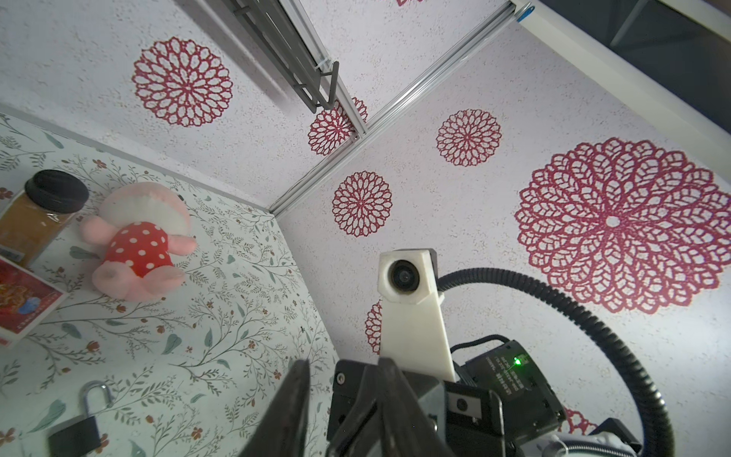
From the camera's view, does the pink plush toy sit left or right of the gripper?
left
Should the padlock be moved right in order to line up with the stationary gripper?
yes
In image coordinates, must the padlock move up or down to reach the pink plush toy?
up
